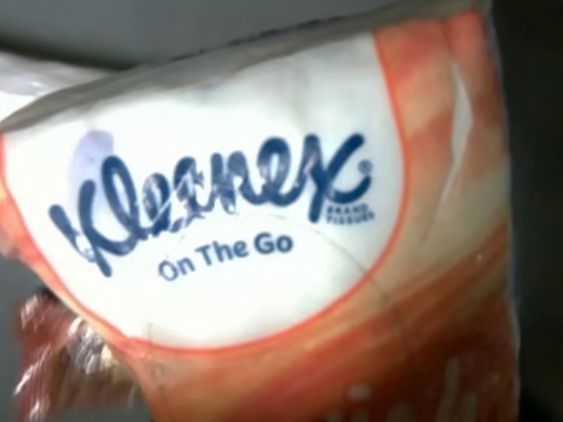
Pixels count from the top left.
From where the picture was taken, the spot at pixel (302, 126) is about 2 inches away.
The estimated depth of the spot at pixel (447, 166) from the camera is 2 inches.
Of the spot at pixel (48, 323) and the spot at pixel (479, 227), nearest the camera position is the spot at pixel (479, 227).
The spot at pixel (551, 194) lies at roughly 8 inches from the camera.
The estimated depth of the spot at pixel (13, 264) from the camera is 8 inches.
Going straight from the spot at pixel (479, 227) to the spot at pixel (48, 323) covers 8 inches.
